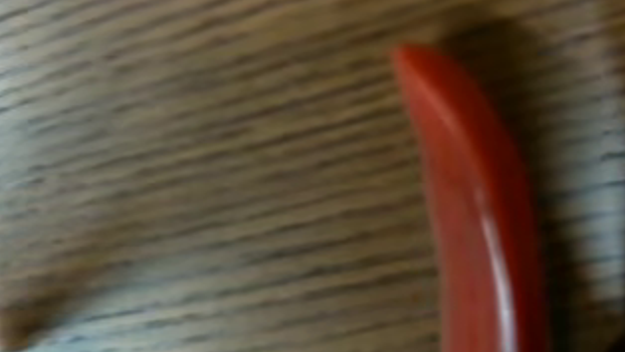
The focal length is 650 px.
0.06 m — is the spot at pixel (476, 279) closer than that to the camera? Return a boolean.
False
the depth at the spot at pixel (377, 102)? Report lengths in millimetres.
83 mm
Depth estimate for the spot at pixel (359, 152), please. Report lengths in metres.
0.086 m
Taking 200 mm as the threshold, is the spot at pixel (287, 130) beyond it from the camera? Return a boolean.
False
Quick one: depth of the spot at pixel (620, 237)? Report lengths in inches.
3.5 in
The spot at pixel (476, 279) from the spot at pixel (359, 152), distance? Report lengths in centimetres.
2.2 cm
